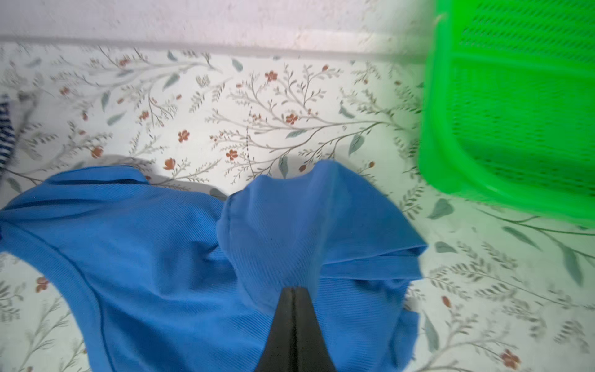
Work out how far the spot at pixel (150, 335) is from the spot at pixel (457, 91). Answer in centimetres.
44.0
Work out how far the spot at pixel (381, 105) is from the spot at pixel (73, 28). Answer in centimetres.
52.6
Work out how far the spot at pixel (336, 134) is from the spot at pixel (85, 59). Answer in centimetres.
41.2
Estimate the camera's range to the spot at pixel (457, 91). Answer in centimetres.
27.6
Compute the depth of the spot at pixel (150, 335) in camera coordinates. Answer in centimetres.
19.9
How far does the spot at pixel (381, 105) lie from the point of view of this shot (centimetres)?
28.0
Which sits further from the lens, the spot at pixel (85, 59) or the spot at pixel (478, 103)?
spot at pixel (85, 59)
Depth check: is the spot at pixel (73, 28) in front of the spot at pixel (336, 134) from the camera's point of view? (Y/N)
N
